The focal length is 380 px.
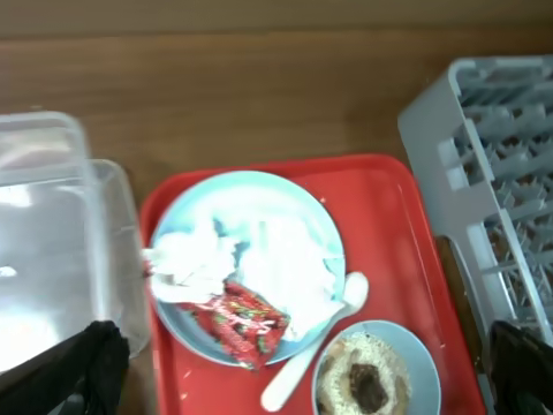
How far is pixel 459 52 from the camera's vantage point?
0.517 meters

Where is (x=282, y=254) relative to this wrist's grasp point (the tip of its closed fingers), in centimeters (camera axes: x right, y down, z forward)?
(0.0, 1.2, 27.8)

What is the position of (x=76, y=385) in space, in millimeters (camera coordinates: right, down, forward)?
(-41, 37, 80)

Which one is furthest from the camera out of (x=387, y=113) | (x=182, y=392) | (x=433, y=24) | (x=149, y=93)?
(x=433, y=24)

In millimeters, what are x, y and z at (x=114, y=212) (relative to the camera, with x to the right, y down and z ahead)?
(-153, 5, 368)

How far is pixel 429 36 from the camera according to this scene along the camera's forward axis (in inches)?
20.33

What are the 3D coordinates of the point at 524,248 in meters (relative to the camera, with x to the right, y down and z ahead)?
(0.298, 0.049, 0.423)

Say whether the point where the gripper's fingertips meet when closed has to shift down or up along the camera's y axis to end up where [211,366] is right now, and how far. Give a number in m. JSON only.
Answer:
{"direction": "down", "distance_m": 0.110}

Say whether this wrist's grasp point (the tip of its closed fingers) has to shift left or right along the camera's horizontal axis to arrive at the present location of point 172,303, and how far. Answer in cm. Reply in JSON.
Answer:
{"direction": "left", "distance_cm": 9.7}

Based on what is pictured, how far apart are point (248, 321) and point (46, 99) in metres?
0.305

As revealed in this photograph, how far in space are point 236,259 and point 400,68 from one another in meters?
0.338

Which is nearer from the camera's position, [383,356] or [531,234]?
[383,356]

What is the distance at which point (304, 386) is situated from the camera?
35.0cm

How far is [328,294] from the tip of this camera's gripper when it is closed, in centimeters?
27.8

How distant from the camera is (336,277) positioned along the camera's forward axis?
0.369m

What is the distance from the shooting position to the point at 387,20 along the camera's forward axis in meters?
0.500

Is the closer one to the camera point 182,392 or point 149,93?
point 182,392

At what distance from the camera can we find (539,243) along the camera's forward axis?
427 mm

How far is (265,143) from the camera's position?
42.5cm

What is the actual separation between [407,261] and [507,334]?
1.110 feet

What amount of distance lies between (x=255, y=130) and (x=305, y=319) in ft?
0.701

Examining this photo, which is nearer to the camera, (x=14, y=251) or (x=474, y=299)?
(x=14, y=251)

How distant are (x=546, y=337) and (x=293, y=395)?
230 mm

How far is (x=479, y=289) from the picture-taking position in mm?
364

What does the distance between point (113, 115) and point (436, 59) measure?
0.421 m

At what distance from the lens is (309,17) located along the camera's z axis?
47.1cm

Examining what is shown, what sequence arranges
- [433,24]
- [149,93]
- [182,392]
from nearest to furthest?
[182,392] → [149,93] → [433,24]
